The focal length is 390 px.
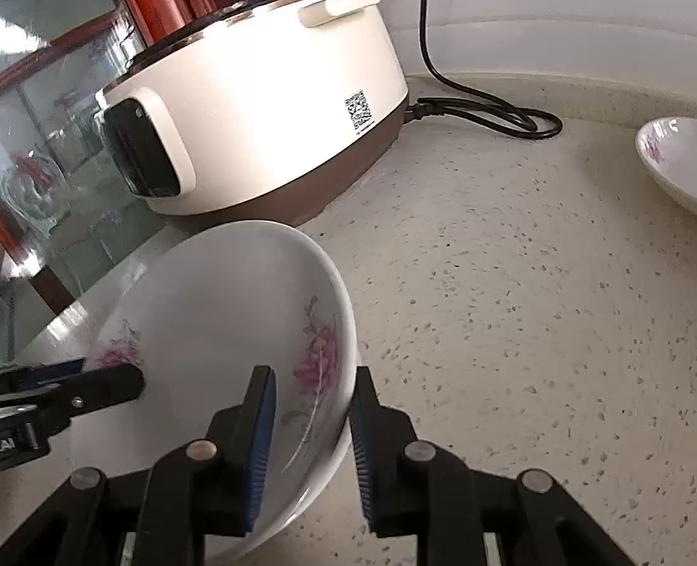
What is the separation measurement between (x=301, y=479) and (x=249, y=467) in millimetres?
35

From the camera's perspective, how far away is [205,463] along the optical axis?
7.0 cm

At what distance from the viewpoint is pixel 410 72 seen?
38.4cm

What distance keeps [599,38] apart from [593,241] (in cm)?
20.4

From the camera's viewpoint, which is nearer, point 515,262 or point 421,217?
point 515,262

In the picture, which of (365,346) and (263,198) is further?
(263,198)

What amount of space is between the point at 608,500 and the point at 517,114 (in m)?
0.320

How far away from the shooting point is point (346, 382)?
0.357 ft

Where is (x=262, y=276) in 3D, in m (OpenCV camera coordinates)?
(-0.035, -0.003, 0.154)

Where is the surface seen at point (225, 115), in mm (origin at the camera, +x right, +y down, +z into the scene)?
(-72, -101, 211)

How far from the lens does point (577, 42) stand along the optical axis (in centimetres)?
24.5

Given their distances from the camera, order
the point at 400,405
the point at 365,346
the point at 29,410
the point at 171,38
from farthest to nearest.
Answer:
the point at 171,38, the point at 365,346, the point at 400,405, the point at 29,410

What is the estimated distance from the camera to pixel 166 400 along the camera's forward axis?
15.0 centimetres

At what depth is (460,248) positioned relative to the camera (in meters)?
0.209

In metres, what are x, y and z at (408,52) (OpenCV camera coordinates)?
(0.070, -0.249, 0.369)

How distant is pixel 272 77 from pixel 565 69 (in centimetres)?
25.8

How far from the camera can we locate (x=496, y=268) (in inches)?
7.48

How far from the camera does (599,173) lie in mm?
221

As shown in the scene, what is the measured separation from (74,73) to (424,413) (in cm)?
53.0

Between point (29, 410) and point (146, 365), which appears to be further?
point (146, 365)

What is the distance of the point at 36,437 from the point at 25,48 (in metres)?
0.495

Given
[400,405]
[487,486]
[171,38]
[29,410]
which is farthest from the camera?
[171,38]

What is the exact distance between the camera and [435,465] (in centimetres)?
7.3
